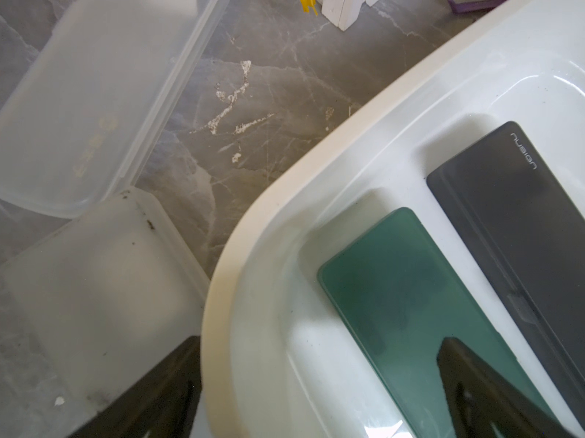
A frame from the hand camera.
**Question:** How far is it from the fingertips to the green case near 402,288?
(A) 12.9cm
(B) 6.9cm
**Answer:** (B)

